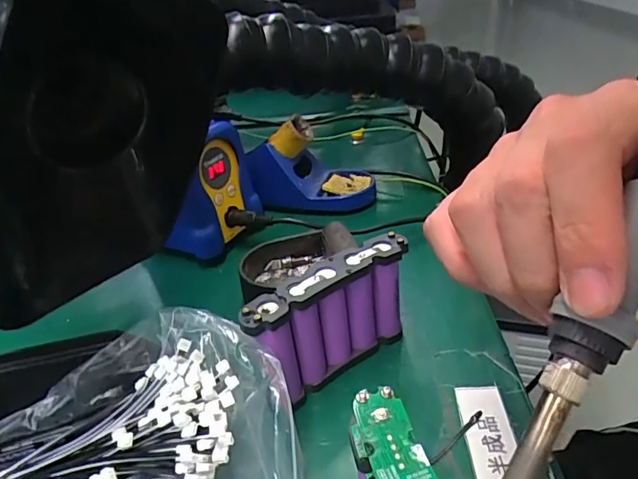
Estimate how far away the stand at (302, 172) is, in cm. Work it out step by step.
Opposite edges: (251, 180), (374, 180)
Real size ≈ 13.3 cm
Apparent size = 374 − 251 = 123 px
Focal length ≈ 480 px
Distance = focal length × real size ÷ apparent size = 480 × 13.3 ÷ 123 = 51.9 cm
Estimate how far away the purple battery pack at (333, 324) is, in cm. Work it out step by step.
Opposite edges: (259, 342), (408, 242)
Real size ≈ 11.3 cm
Apparent size = √((408 − 259)² + (342 − 242)²) = 179 px
Distance = focal length × real size ÷ apparent size = 480 × 11.3 ÷ 179 = 30.3 cm
